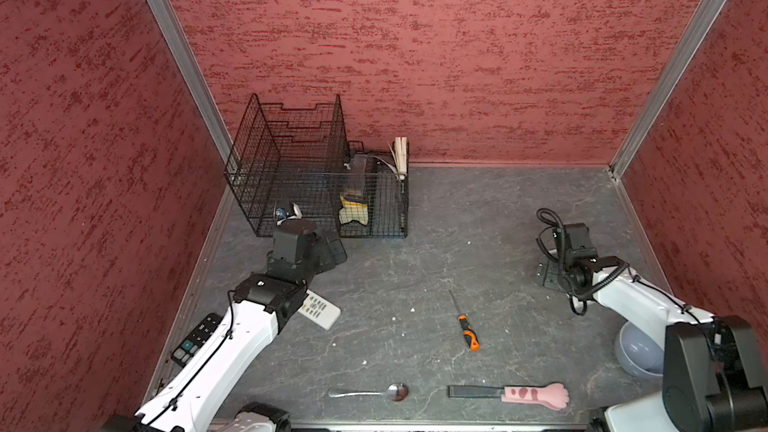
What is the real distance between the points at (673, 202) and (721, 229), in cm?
17.4
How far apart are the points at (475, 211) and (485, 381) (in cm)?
45.6
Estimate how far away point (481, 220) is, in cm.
111.0
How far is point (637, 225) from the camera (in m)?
1.173
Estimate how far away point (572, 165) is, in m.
1.273
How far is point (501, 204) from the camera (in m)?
1.153
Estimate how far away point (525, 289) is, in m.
0.980
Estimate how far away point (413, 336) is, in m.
0.899
